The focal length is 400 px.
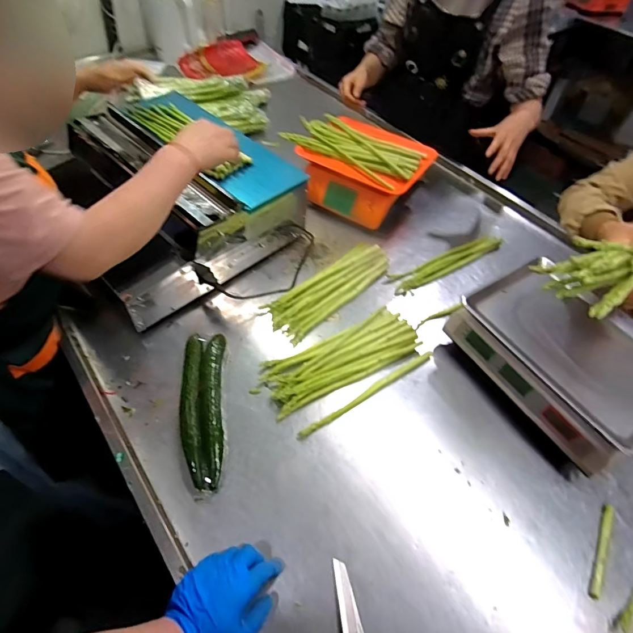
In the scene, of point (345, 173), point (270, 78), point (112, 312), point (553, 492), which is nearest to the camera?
point (553, 492)

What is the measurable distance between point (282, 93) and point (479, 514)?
153.2cm

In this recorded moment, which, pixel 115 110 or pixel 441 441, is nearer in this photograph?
pixel 441 441

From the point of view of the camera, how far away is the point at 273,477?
62.1cm

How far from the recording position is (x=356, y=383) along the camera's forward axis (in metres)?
0.73

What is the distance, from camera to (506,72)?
3.453 feet

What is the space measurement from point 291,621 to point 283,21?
2.24m

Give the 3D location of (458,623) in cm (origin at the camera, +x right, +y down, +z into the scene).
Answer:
(18.9, 40.9, 52.9)

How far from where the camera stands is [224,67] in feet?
4.96

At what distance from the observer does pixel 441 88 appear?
114.7 centimetres

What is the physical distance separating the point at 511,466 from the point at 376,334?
1.061 ft

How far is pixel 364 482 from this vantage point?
25.01 inches

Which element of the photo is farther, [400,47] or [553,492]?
[400,47]

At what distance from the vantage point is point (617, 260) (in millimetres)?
515

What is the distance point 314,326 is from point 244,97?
0.84 metres

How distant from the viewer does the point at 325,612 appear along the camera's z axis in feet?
1.72

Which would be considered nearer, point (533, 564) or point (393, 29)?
point (533, 564)

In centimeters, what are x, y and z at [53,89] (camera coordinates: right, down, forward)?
(-79.7, -68.7, 120.5)

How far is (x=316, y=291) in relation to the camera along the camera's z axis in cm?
83.3

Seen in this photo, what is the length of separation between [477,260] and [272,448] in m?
0.68

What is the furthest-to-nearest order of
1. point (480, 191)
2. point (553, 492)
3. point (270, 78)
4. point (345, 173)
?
point (270, 78) > point (480, 191) > point (345, 173) > point (553, 492)

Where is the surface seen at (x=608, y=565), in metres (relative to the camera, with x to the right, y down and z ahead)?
(0.427, 0.365, 0.581)

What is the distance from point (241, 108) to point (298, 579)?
3.966ft
